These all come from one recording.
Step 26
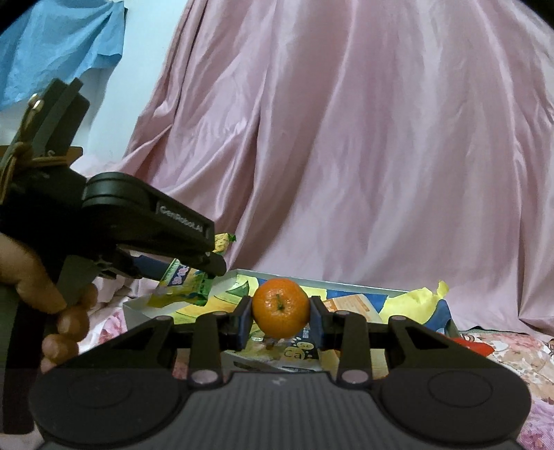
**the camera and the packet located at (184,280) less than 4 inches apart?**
No

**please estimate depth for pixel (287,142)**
17.1 inches

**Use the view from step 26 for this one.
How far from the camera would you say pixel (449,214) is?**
15.0 inches

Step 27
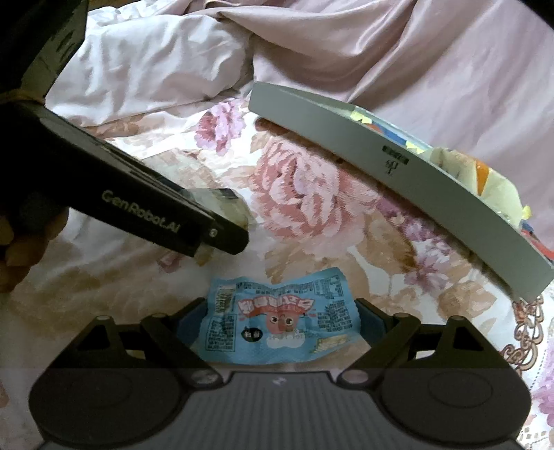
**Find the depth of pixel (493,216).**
5.2 inches

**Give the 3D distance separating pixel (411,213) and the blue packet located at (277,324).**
5.7 inches

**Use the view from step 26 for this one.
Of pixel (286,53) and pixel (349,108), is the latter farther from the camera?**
Yes

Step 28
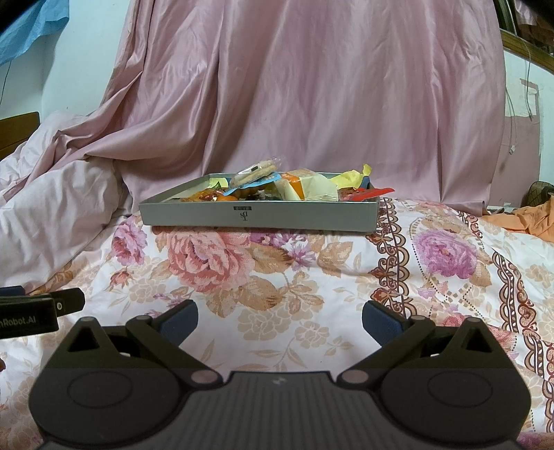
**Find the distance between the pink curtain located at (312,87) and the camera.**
20.4 inches

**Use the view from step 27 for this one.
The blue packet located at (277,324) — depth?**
4.7 inches

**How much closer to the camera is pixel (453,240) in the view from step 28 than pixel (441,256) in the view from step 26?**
5.3 inches

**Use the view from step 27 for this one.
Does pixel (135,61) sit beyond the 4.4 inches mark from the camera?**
Yes

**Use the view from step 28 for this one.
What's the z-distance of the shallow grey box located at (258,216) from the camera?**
12.4 inches

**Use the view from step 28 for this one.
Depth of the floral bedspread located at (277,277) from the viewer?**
13.0 inches

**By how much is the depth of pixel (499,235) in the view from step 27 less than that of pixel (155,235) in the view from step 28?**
10.1 inches

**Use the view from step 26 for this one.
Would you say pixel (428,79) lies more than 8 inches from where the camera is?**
Yes

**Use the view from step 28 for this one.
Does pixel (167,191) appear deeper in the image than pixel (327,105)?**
No

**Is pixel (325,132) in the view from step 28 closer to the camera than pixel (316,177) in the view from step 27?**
No

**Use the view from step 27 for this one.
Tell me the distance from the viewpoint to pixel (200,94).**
14.8 inches

